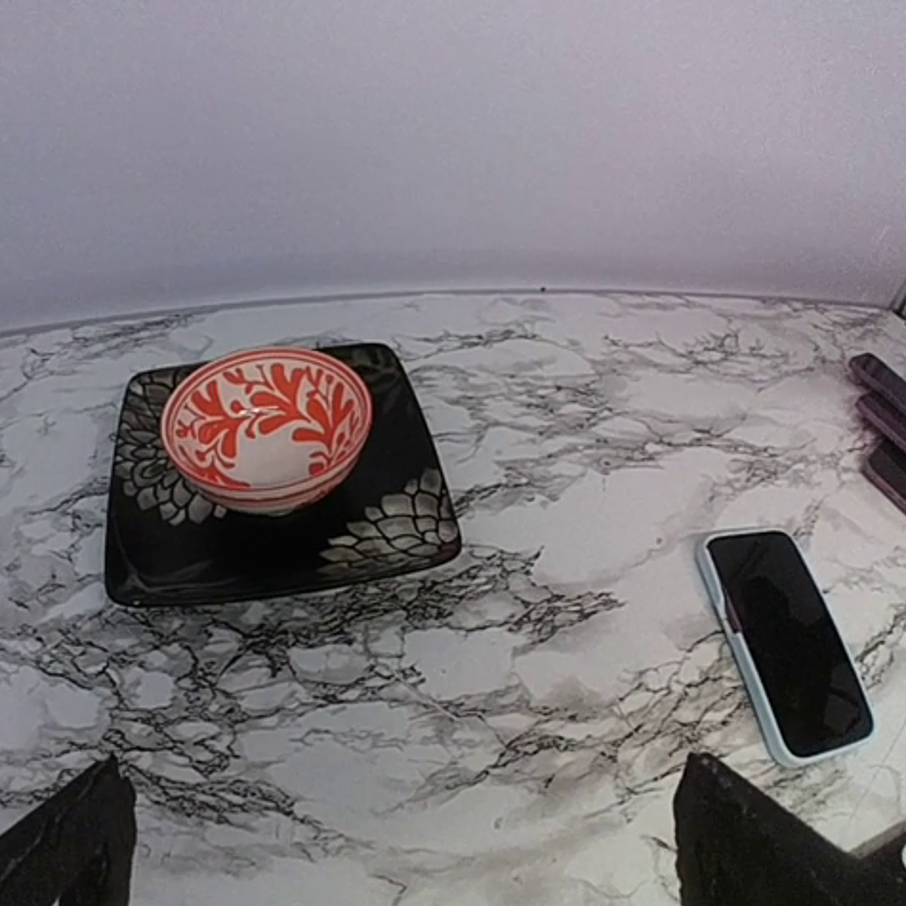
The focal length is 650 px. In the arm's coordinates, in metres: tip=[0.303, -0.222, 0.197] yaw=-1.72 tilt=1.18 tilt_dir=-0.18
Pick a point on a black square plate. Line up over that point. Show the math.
Black square plate: pixel (386, 542)
Spot straight below the gripper: (378, 903)
Error right in the image ≈ 0.002 m
Error up in the image ≈ 0.187 m
Image right, in the arm's axes = (cos(yaw), sin(yaw)) = (cos(-1.72), sin(-1.72)) = (-0.149, -0.989)
Image up, in the arm's axes = (-sin(yaw), cos(yaw)) = (0.989, -0.149)
Move = error right · image right + error up · image up = 0.002 · (-0.149, -0.989) + 0.187 · (0.989, -0.149) = (0.185, -0.030) m
Target = tip + move = (0.303, -0.222) + (0.185, -0.030) = (0.488, -0.252) m
Distance to move = √(0.185² + (-0.030)²) = 0.187 m
Already lined up (within 0.02 m)? 0.187 ≥ 0.02, so no
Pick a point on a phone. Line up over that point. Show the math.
Phone: pixel (788, 643)
Spot straight below the gripper: (378, 903)
Error right in the image ≈ 0.229 m
Error up in the image ≈ 0.114 m
Image right, in the arm's axes = (cos(yaw), sin(yaw)) = (cos(-1.72), sin(-1.72)) = (-0.149, -0.989)
Image up, in the arm's axes = (-sin(yaw), cos(yaw)) = (0.989, -0.149)
Move = error right · image right + error up · image up = 0.229 · (-0.149, -0.989) + 0.114 · (0.989, -0.149) = (0.079, -0.243) m
Target = tip + move = (0.303, -0.222) + (0.079, -0.243) = (0.382, -0.465) m
Distance to move = √(0.079² + (-0.243)²) = 0.256 m
Already lined up (within 0.02 m)? 0.256 ≥ 0.02, so no
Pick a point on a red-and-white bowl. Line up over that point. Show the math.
Red-and-white bowl: pixel (264, 422)
Spot straight below the gripper: (378, 903)
Error right in the image ≈ -0.073 m
Error up in the image ≈ 0.262 m
Image right, in the arm's axes = (cos(yaw), sin(yaw)) = (cos(-1.72), sin(-1.72)) = (-0.149, -0.989)
Image up, in the arm's axes = (-sin(yaw), cos(yaw)) = (0.989, -0.149)
Move = error right · image right + error up · image up = -0.073 · (-0.149, -0.989) + 0.262 · (0.989, -0.149) = (0.270, 0.033) m
Target = tip + move = (0.303, -0.222) + (0.270, 0.033) = (0.573, -0.189) m
Distance to move = √(0.270² + 0.033²) = 0.272 m
Already lined up (within 0.02 m)? 0.272 ≥ 0.02, so no
